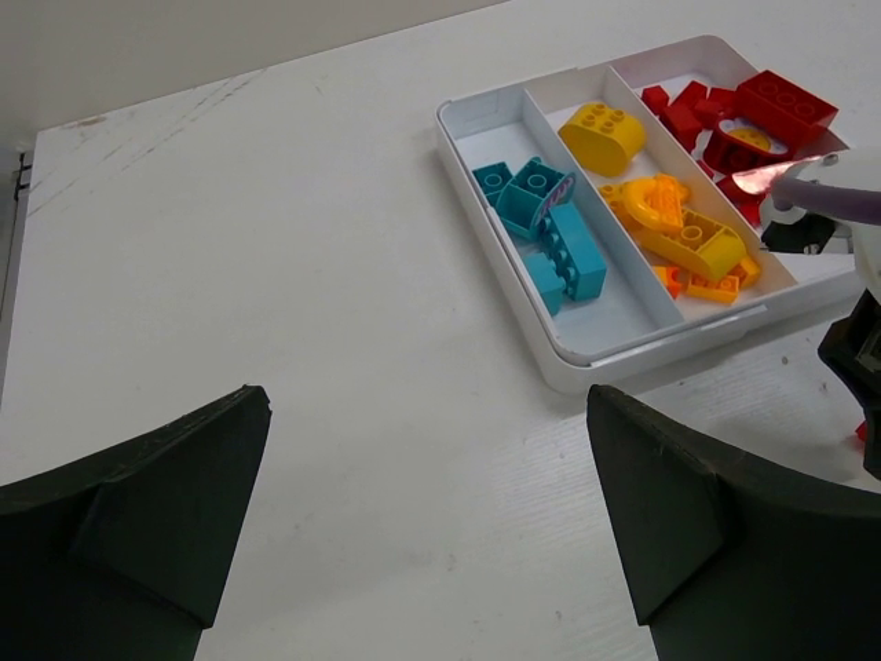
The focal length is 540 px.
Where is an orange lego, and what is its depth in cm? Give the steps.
Position in the image: (723, 292)
Opposite edges: (690, 281), (738, 292)
Size in pixels = sqrt((738 - 690)^2 + (292 - 281)^2) = 49 px
True size: about 3.2 cm
Distance = focal length * true size / size in pixels = 540 * 3.2 / 49 = 35.3 cm
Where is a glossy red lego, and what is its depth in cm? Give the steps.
Position in the image: (785, 109)
Opposite edges: (742, 83), (822, 133)
Size in pixels = sqrt((822 - 742)^2 + (133 - 83)^2) = 94 px
True size: about 6.9 cm
Distance = focal length * true size / size in pixels = 540 * 6.9 / 94 = 39.6 cm
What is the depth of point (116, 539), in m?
0.084
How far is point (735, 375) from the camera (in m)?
0.349
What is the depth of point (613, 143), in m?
0.411
